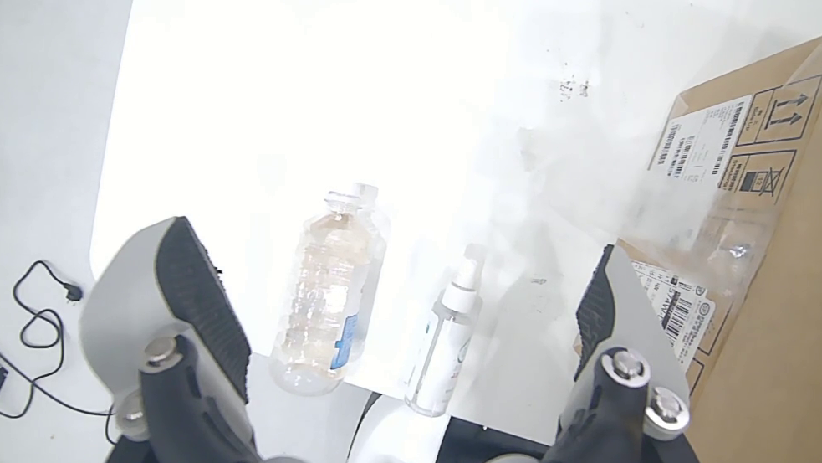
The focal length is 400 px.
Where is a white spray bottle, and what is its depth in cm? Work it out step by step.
Position in the image: (448, 341)
Edges: (421, 414), (478, 246)
Apparent size = sqrt((478 - 421)^2 + (414 - 246)^2) = 177 px
Actual size: about 15.4 cm
Distance from the camera = focal length * actual size / apparent size = 400 * 15.4 / 177 = 34.8 cm
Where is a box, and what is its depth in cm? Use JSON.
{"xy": [804, 254], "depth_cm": 14.7}
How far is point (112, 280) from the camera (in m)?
0.093
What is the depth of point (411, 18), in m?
0.337
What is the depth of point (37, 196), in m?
1.048
